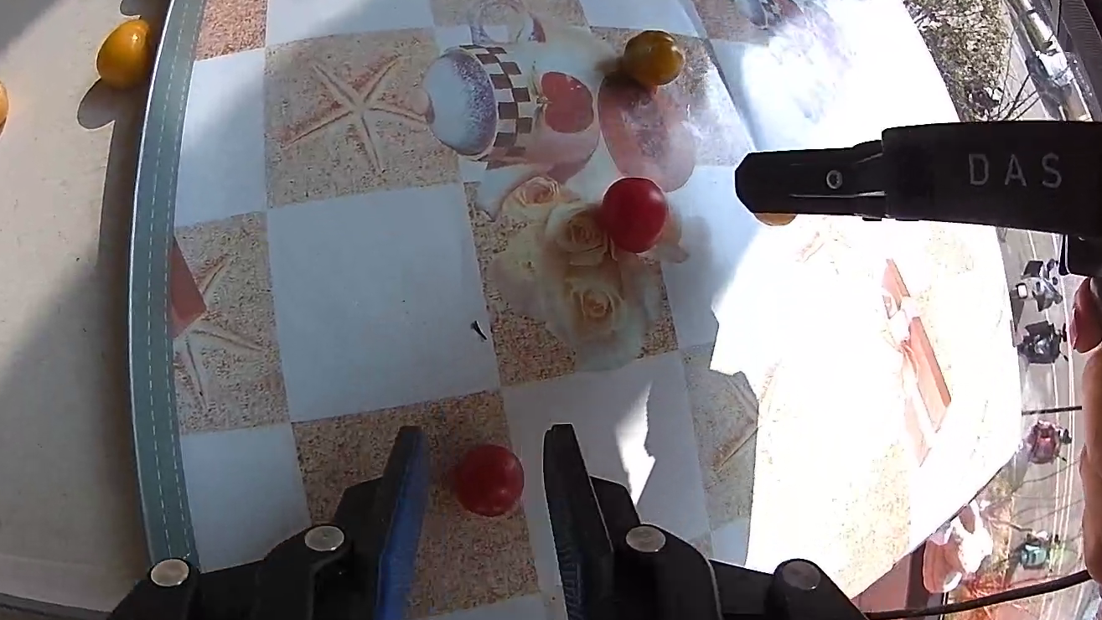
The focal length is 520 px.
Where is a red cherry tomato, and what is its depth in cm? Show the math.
Location: (488, 477)
Endpoints: (452, 480), (523, 480)
Apparent span = 523 − 452 = 71 px
Actual span ≈ 2.0 cm
Depth = focal length × actual span ÷ apparent span = 520 × 2.0 ÷ 71 = 14.6 cm
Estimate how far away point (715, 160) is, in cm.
18.6
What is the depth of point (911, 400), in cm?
18.8
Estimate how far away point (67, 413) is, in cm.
12.2
